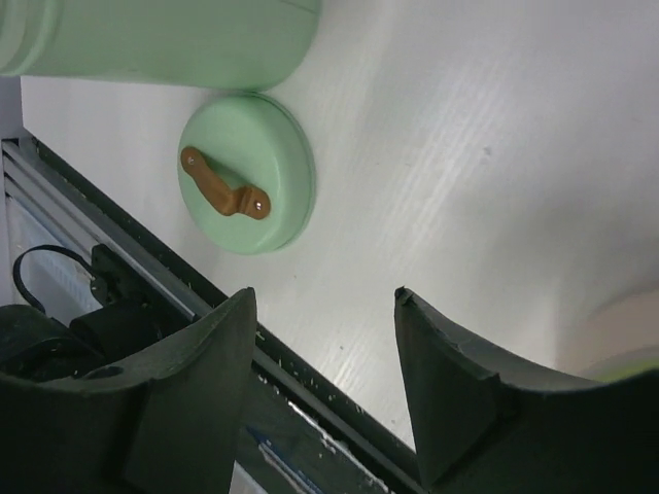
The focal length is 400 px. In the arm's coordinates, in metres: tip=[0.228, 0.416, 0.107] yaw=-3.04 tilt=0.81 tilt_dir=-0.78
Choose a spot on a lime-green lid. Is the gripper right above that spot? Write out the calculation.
Lime-green lid: pixel (250, 139)
Going straight down, the gripper lands at: (418, 238)
Error right in the picture ≈ -0.099 m
Error up in the picture ≈ 0.051 m
Picture right, in the arm's axes = (cos(yaw), sin(yaw)) = (cos(-3.04), sin(-3.04)) = (-0.995, -0.101)
Picture up, in the arm's axes = (-sin(yaw), cos(yaw)) = (0.101, -0.995)
Move = error right × picture right + error up × picture up = -0.099 × (-0.995, -0.101) + 0.051 × (0.101, -0.995) = (0.104, -0.041) m
Target = tip + move = (0.228, 0.416) + (0.104, -0.041) = (0.332, 0.375) m
Distance to move = √(0.104² + (-0.041)²) = 0.112 m
Lined up (within 0.02 m)? 0.112 ≥ 0.02, so no
